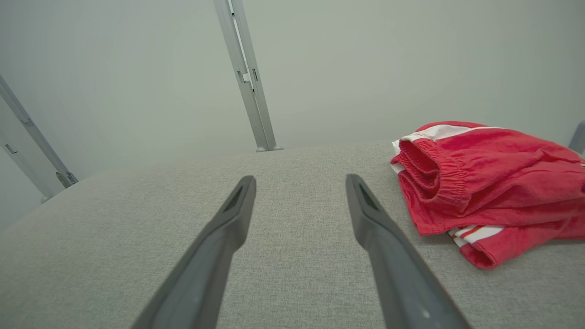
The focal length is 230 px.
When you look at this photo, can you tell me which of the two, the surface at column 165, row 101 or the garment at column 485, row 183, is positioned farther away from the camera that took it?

The surface at column 165, row 101.

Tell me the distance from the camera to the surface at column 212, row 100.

About 75.8 cm from the camera.

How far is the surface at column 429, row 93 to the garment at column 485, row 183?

About 54.6 cm apart.

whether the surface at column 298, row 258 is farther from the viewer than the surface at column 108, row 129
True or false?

false

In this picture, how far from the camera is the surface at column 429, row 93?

Estimated at 63.1 cm.

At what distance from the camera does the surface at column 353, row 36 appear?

59.4 cm, roughly.

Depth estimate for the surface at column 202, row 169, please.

45.4 cm from the camera.

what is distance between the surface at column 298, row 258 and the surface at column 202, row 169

Just about 30.5 cm.

